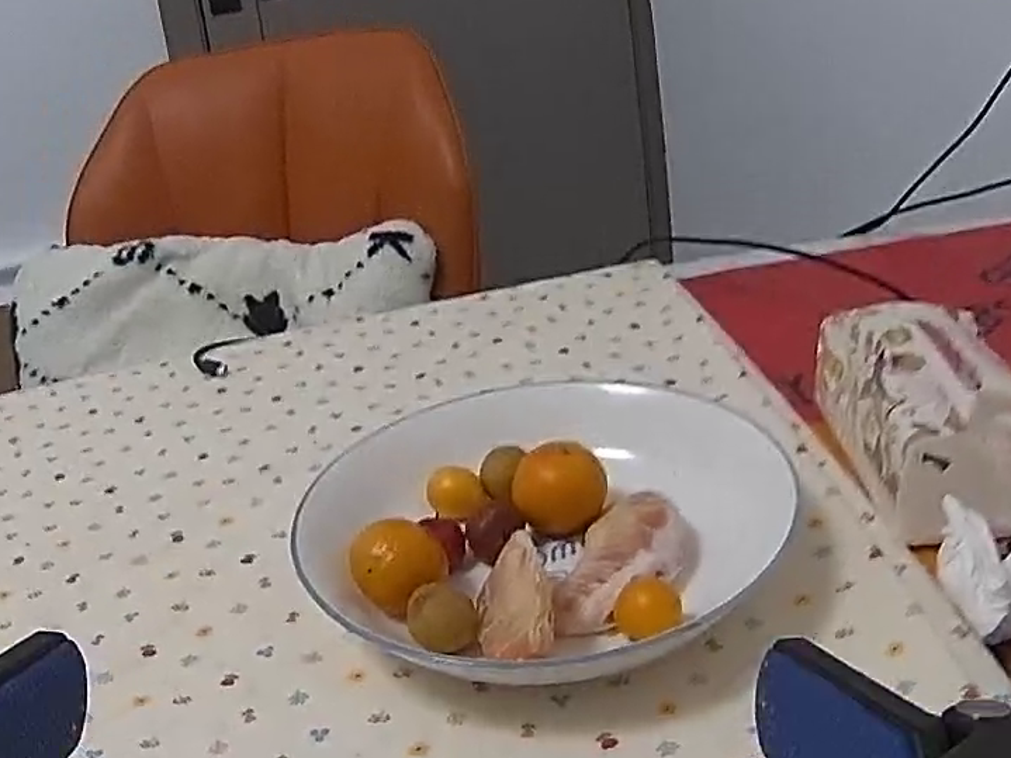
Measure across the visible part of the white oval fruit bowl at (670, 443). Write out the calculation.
Actual size: about 19.6 cm
Edge pixels: (299, 576), (798, 492)
Size in the image = sqrt((798 - 299)^2 + (576 - 492)^2) = 506 px
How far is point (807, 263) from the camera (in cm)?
70.4
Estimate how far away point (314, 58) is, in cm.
112.0
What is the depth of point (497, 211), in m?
1.964
